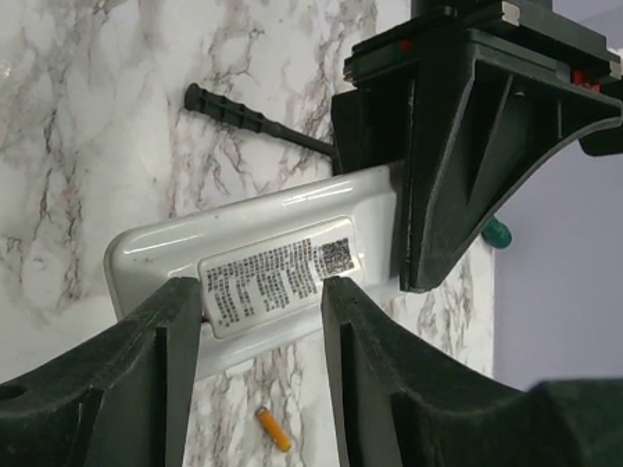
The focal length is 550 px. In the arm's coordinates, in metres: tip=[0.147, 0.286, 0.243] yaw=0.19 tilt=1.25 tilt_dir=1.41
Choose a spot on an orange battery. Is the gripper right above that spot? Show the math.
Orange battery: at (269, 423)
Spot straight below the gripper: (231, 292)
Error right in the picture ≈ 0.221 m
Error up in the picture ≈ -0.076 m
Picture right, in the arm's axes = (cos(yaw), sin(yaw)) = (cos(0.19), sin(0.19)) = (0.982, 0.189)
Picture up, in the arm's axes = (-sin(yaw), cos(yaw)) = (-0.189, 0.982)
Move = error right × picture right + error up × picture up = 0.221 × (0.982, 0.189) + (-0.076) × (-0.189, 0.982) = (0.231, -0.033) m
Target = tip + move = (0.147, 0.286) + (0.231, -0.033) = (0.378, 0.253) m
Length of the move = √(0.231² + (-0.033)²) = 0.233 m
Lined up (within 0.02 m)? 0.233 ≥ 0.02, so no
